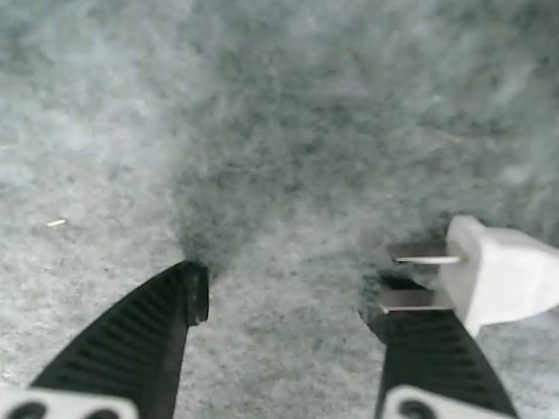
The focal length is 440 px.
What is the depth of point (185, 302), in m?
0.109
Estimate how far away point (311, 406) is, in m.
0.161
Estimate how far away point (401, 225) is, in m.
0.104
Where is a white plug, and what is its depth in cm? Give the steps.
Position in the image: (507, 279)
Edge pixels: (493, 323), (514, 229)
Span in the image = √((514 − 493)² + (323 − 229)²) = 96 px
Actual span ≈ 2.2 cm
Depth = focal length × actual span / span in the image = 440 × 2.2 / 96 = 10.1 cm
